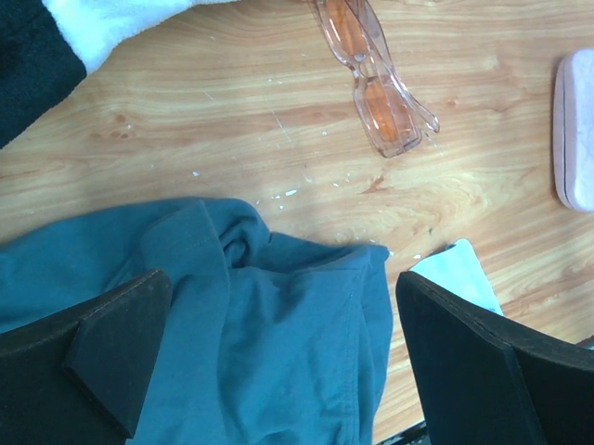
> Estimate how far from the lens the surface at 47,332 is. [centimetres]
8.3cm
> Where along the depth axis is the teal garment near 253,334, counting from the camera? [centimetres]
24.1cm
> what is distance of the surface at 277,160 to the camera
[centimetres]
29.4cm
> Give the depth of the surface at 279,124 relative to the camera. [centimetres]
29.5cm
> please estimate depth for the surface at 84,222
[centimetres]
22.5cm
